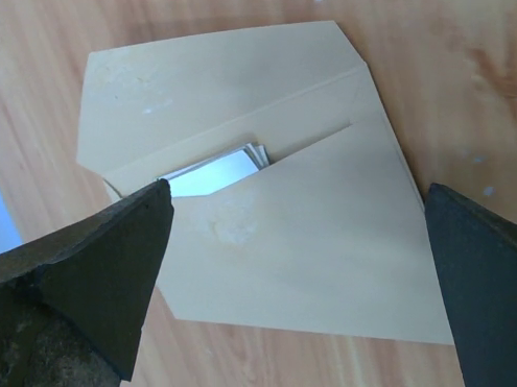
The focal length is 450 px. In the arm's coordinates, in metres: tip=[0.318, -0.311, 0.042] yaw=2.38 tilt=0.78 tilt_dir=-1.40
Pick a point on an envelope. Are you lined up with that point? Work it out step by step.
Envelope: pixel (300, 246)
Where the gripper would land, going straight down: (345, 162)
Offset right in the image ~ -0.020 m
Offset up in the image ~ -0.050 m
Image right, in the arm's axes = (cos(yaw), sin(yaw)) = (cos(2.38), sin(2.38)) = (-0.724, 0.690)
Image up, in the arm's axes = (-sin(yaw), cos(yaw)) = (-0.690, -0.724)
Move = offset right * image right + offset up * image up = -0.020 * (-0.724, 0.690) + (-0.050) * (-0.690, -0.724) = (0.049, 0.022) m
New position = tip + move = (0.318, -0.311) + (0.049, 0.022) = (0.367, -0.289) m
Distance to move = sqrt(0.049**2 + 0.022**2) = 0.054 m
Lined up (within 0.02 m)? 0.054 >= 0.02, so no
